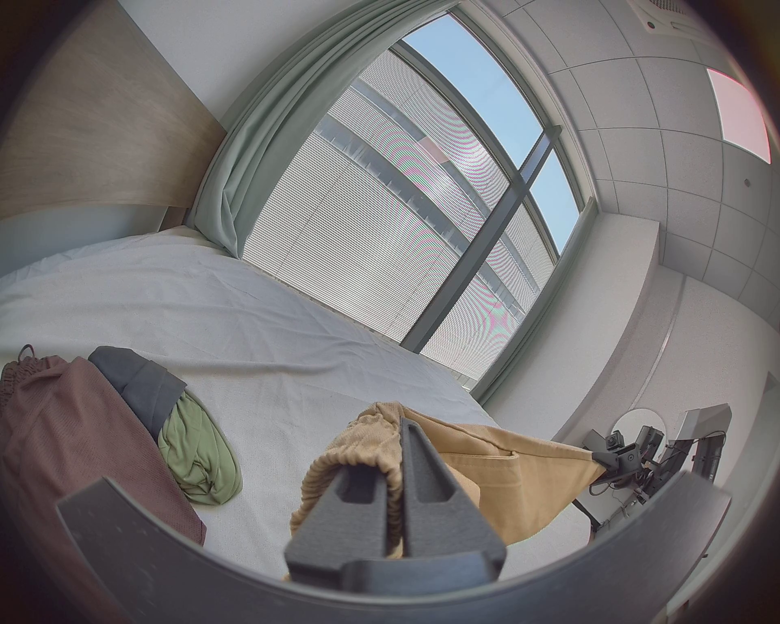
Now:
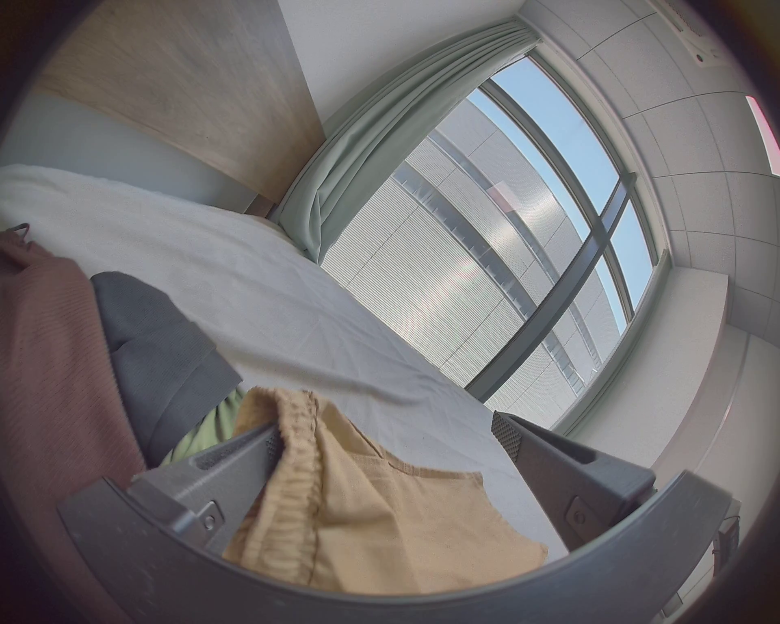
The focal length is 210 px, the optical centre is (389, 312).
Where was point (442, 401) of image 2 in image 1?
[362, 362]
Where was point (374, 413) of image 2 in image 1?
[286, 384]
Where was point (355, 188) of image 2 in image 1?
[260, 178]
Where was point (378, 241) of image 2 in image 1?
[293, 223]
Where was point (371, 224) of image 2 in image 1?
[282, 208]
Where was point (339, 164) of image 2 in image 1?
[241, 158]
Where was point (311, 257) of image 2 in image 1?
[230, 253]
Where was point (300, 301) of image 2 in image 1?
[221, 307]
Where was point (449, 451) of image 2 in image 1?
[358, 403]
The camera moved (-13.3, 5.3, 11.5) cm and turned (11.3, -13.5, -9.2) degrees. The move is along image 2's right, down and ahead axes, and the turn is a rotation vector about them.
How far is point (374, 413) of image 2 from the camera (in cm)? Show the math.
Same point in image 1: (286, 384)
Lens distortion: too large to triangulate
Estimated depth ≈ 31.9 cm
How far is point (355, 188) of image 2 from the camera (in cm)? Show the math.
Same point in image 1: (260, 178)
Lens distortion: too large to triangulate
Estimated depth ≈ 84.6 cm
